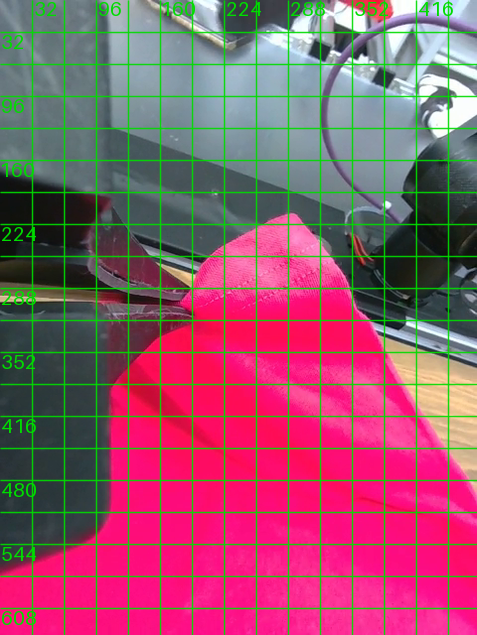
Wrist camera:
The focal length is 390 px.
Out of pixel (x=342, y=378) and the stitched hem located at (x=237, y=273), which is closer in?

stitched hem located at (x=237, y=273)

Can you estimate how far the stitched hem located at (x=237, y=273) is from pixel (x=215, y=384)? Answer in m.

0.062

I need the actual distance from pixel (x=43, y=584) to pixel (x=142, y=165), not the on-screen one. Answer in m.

0.320

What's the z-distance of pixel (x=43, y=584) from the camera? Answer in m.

0.173

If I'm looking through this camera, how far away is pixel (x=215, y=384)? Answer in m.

0.177

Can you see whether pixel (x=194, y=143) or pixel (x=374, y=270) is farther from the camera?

pixel (x=194, y=143)

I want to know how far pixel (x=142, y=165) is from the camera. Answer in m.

0.360

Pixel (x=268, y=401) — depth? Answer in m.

0.172

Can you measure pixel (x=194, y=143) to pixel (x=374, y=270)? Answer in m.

0.225

